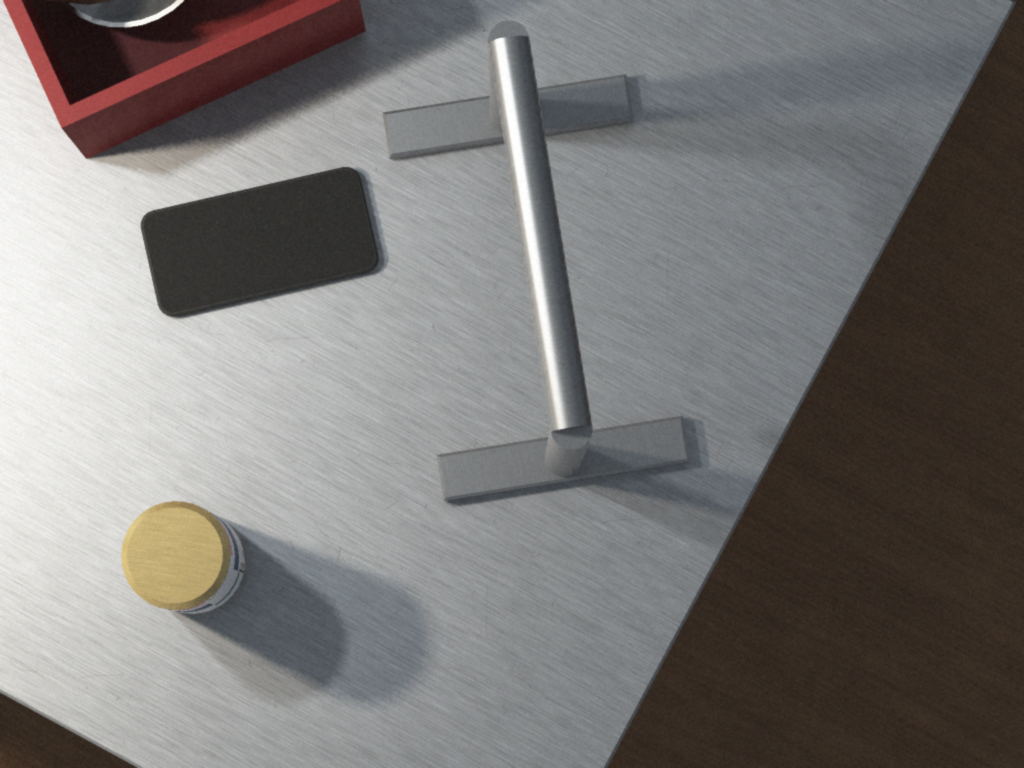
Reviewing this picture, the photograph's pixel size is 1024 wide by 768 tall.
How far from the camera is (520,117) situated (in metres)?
1.84

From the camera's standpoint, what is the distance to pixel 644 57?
2.12 meters

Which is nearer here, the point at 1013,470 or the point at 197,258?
the point at 197,258

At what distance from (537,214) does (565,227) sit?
10.76 inches

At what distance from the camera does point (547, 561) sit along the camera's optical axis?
82.19 inches

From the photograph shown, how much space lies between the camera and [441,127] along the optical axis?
2.10 m

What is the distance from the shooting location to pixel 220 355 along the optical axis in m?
2.10

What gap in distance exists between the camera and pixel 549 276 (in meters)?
1.83

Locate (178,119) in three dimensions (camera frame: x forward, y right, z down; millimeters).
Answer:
(2113, -217, -172)

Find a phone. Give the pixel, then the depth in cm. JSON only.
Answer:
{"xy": [259, 241], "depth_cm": 209.7}

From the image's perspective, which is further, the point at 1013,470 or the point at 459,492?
the point at 1013,470

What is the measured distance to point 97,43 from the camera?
2.11 m

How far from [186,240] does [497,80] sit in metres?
0.33

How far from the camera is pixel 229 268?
2096mm

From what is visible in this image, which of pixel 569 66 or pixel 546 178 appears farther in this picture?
pixel 569 66

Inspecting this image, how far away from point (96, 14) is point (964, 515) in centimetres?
96.4

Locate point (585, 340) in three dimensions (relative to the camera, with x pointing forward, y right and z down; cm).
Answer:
(210.0, 4.7, -2.8)

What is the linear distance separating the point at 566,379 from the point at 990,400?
0.96 meters
